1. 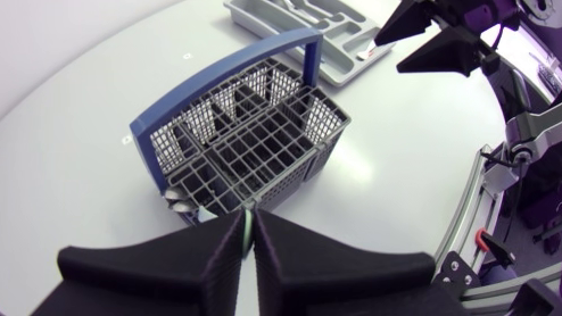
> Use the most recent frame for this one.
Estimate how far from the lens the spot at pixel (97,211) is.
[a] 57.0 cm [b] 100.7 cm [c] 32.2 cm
c
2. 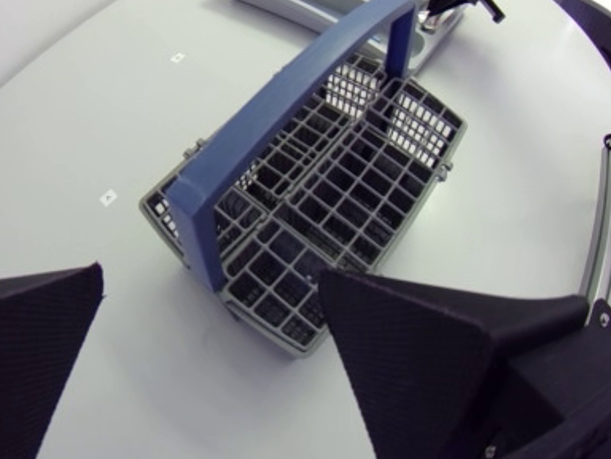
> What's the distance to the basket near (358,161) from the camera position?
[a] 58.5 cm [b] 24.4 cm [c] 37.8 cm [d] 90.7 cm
b
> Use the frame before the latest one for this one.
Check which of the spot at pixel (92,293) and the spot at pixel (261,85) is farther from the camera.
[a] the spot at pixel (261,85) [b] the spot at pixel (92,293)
a
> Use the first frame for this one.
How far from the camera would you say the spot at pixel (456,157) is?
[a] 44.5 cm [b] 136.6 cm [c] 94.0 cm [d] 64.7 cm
a
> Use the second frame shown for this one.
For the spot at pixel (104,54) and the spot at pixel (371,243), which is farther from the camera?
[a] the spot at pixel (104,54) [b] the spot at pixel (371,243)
a
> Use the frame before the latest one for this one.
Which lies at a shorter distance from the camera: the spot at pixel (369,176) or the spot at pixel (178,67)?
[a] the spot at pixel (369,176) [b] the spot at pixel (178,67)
a
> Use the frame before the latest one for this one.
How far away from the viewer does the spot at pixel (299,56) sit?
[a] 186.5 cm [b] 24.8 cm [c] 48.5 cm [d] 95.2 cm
c
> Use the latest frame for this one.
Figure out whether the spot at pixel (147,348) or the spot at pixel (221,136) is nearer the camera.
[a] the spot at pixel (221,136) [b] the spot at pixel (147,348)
a
